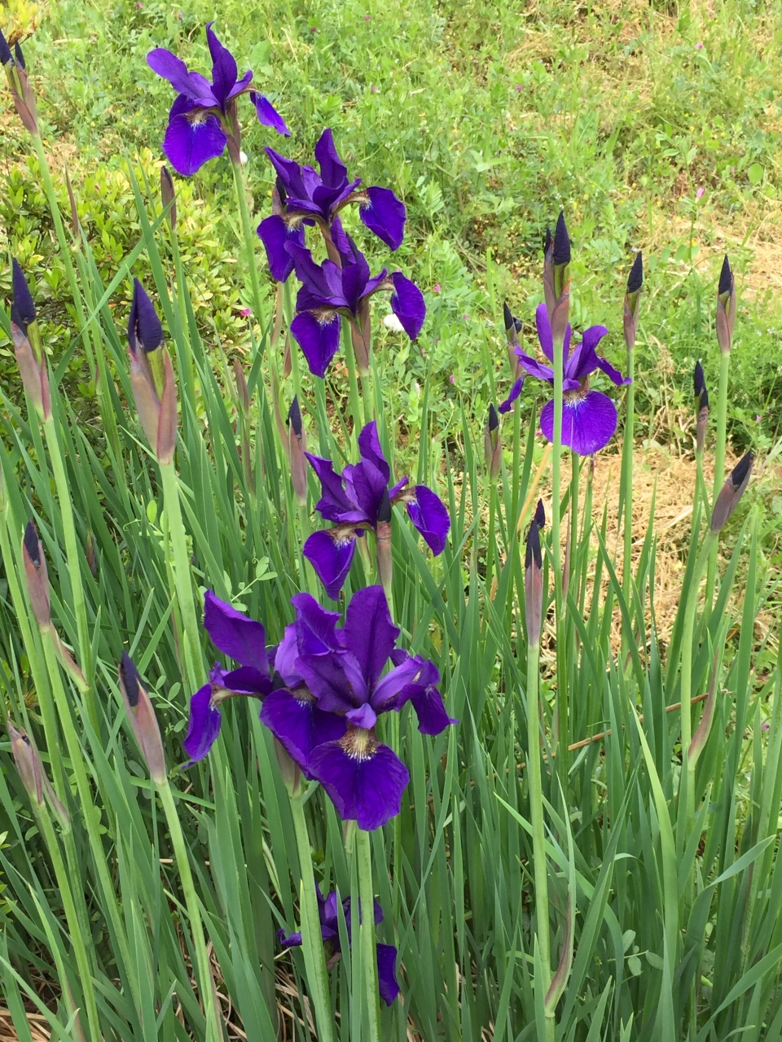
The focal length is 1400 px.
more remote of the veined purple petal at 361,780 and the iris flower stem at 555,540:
The iris flower stem.
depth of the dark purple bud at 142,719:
21 inches.
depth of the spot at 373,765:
21 inches.
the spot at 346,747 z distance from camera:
21 inches.
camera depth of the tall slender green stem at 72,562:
23 inches.
